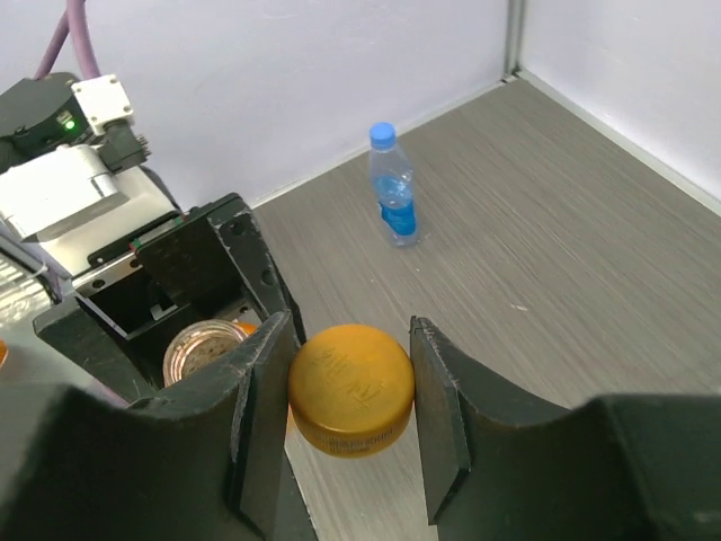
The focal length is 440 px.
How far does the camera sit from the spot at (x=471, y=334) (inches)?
~24.2in
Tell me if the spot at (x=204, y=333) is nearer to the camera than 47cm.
yep
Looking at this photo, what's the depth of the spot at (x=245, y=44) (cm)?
~68.9cm
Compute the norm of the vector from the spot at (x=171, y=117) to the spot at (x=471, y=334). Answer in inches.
~23.0in
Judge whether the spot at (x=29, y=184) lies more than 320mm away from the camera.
nope
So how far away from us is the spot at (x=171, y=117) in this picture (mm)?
~720mm
